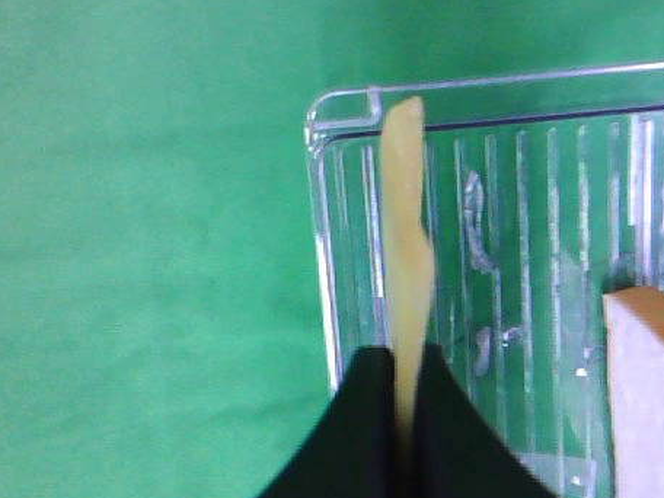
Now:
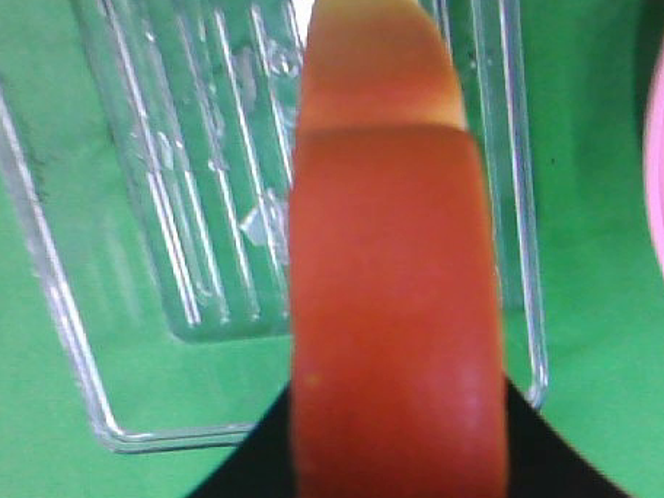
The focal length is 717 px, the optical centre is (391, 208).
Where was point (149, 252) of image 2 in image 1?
hidden
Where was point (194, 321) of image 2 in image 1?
out of view
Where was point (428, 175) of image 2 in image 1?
out of view
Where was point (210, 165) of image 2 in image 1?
hidden
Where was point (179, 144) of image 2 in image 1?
hidden
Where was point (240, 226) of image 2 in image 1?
hidden
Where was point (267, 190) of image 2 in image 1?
hidden
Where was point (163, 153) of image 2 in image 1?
hidden
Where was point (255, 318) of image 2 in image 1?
out of view
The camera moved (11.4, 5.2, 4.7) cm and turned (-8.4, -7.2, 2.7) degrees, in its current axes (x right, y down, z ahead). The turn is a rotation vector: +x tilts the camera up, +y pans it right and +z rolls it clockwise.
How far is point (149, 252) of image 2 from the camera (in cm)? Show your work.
In image 1: hidden, so can't triangulate
Depth by eye ≈ 24.6 cm
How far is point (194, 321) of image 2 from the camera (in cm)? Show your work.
In image 1: out of view, so can't triangulate
Depth by eye ≈ 25.5 cm
